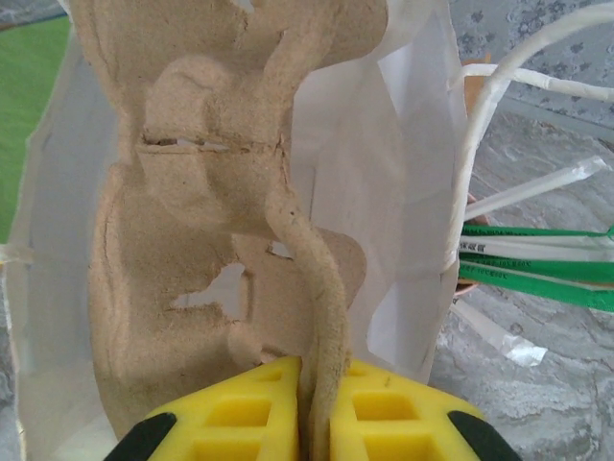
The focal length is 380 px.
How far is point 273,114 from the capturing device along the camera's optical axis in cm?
7.1

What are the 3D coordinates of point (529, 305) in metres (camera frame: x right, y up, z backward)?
(0.245, -0.083, -0.412)

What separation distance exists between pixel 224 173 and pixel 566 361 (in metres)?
0.467

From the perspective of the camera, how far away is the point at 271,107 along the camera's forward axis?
7.1 cm

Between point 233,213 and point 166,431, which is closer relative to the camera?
point 166,431

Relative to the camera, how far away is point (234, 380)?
0.076m

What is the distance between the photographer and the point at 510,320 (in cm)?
40.5

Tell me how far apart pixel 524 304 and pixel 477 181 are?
0.490 feet

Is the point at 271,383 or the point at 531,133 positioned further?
the point at 531,133

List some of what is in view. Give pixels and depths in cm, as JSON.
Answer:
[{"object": "pulp tray", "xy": [193, 212], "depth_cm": 8.8}]

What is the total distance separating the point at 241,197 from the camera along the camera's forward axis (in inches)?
3.11

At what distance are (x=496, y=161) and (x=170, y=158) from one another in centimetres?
45.6

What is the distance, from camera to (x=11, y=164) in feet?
1.019

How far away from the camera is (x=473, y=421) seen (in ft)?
0.198

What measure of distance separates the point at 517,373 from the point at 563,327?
0.078 meters

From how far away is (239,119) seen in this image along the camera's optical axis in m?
0.074

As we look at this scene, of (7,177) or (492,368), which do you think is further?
(492,368)

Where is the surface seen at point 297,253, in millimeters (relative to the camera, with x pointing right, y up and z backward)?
(-2, -4, -66)
